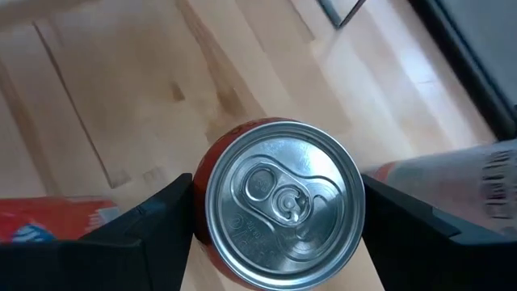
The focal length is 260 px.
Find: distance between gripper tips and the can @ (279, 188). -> Around 0.7 in
